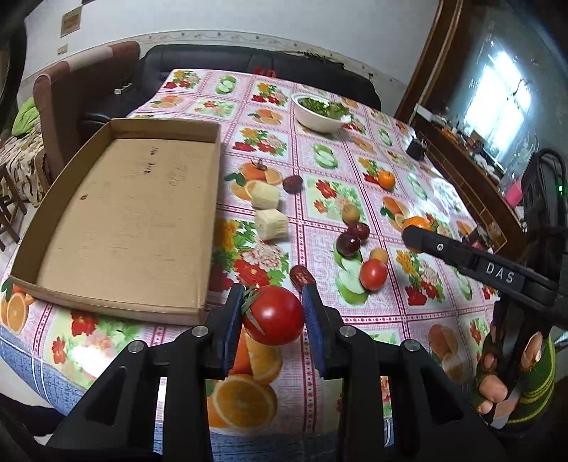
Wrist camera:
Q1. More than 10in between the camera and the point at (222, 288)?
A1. no

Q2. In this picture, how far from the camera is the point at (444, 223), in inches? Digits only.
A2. 14.7

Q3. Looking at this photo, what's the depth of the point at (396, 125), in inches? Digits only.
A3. 25.1

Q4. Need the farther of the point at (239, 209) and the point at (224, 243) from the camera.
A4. point at (239, 209)

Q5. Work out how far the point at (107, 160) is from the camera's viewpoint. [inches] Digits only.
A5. 9.9

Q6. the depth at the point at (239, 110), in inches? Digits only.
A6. 17.8

